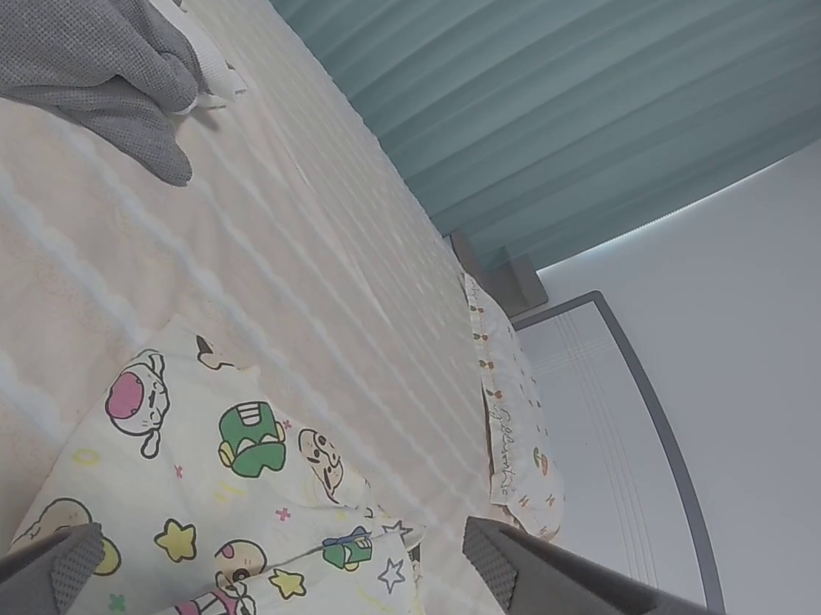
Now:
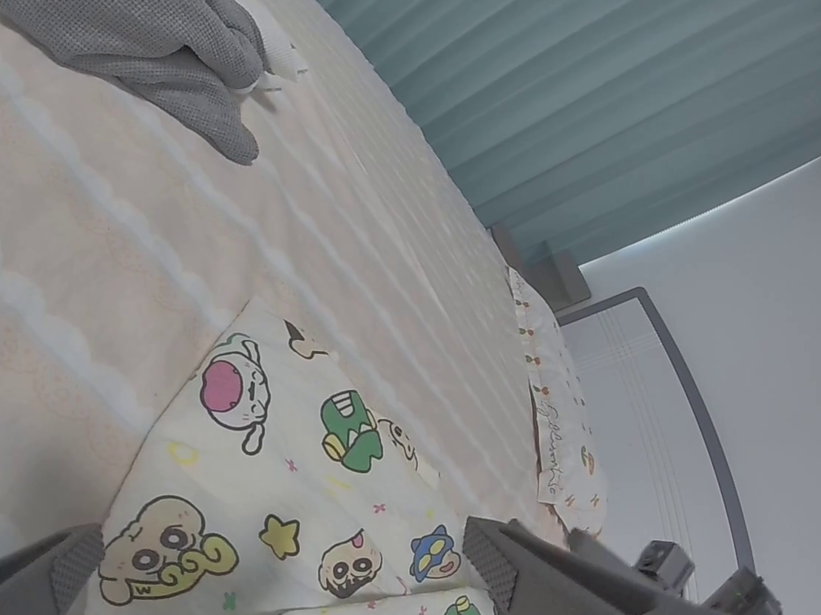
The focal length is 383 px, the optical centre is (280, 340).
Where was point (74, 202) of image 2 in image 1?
[5, 232]
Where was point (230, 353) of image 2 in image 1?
[136, 365]
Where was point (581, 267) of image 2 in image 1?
[539, 273]
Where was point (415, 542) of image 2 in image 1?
[325, 548]
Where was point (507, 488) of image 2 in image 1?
[454, 490]
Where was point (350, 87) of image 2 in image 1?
[303, 100]
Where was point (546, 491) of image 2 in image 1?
[498, 493]
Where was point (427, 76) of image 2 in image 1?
[390, 85]
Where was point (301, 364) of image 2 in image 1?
[208, 376]
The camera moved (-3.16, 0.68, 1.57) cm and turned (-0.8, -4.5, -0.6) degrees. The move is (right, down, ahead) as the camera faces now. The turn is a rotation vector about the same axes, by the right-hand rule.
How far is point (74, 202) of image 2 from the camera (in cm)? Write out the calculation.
Match in image 1: (5, 232)
Lens distortion: too large to triangulate
Depth by eye ≈ 17.6 cm
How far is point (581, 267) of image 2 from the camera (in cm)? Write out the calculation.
Match in image 1: (539, 273)
Lens distortion: too large to triangulate
Depth by eye ≈ 143.9 cm
